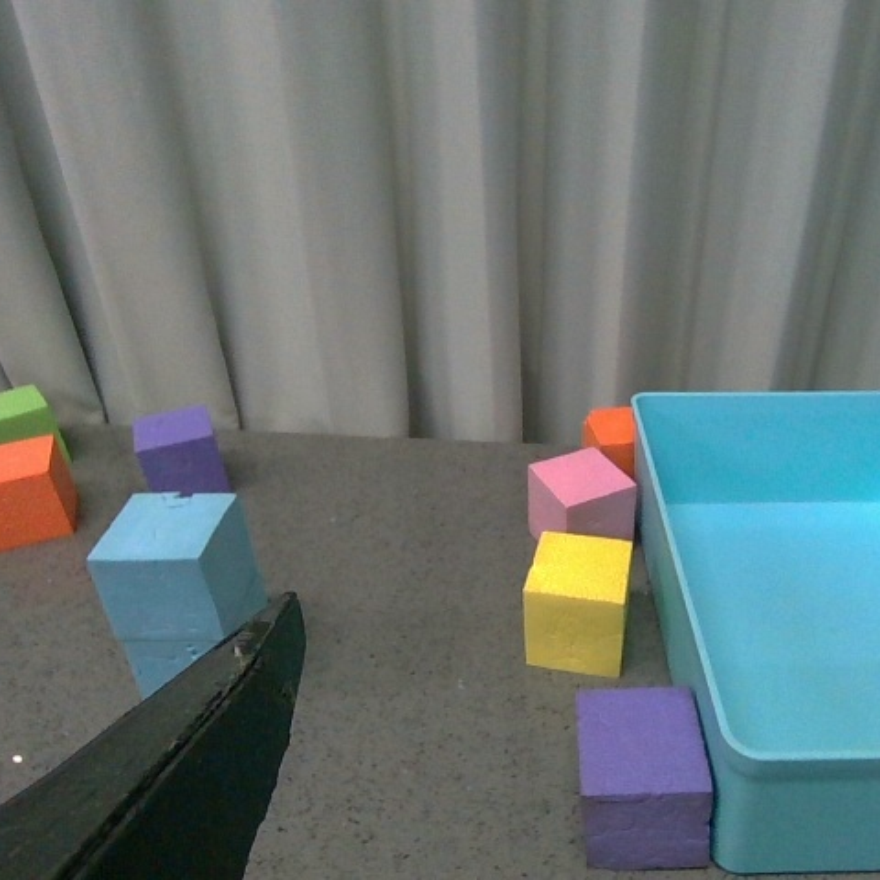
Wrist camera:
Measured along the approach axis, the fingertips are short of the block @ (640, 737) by 15.3 cm.
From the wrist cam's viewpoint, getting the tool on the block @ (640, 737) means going down.
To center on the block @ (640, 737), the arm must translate right.
